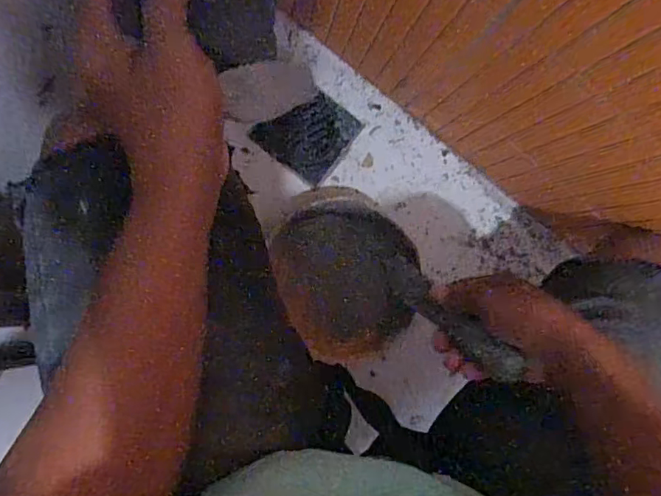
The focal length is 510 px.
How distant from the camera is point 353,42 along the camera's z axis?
65.6 centimetres

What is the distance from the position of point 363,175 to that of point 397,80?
0.132 meters

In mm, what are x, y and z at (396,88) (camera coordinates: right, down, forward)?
(86, -208, 673)

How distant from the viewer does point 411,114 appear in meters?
0.681

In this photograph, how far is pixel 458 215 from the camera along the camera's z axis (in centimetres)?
69.2

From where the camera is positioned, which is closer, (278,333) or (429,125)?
(278,333)

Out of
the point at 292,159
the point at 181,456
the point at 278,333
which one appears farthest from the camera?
the point at 292,159

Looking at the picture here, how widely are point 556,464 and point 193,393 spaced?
0.263m

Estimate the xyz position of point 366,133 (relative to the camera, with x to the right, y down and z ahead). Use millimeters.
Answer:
(47, -148, 668)

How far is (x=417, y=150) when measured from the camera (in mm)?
679

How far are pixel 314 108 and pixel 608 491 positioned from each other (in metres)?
0.503

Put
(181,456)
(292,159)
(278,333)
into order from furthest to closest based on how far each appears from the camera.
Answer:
(292,159) > (278,333) > (181,456)

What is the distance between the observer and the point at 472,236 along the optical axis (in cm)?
69.4

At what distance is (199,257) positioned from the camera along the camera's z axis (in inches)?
13.86

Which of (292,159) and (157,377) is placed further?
(292,159)

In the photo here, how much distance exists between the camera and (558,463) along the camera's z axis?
373 millimetres

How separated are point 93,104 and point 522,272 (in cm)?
56.3

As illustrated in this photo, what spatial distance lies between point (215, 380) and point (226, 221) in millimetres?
113

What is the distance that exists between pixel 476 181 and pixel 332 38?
0.876 ft

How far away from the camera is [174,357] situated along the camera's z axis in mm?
319

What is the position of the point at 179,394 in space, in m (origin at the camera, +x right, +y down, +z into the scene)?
(-0.092, 0.089, 0.312)

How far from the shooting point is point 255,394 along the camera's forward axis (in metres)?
0.346

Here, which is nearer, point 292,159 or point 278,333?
point 278,333
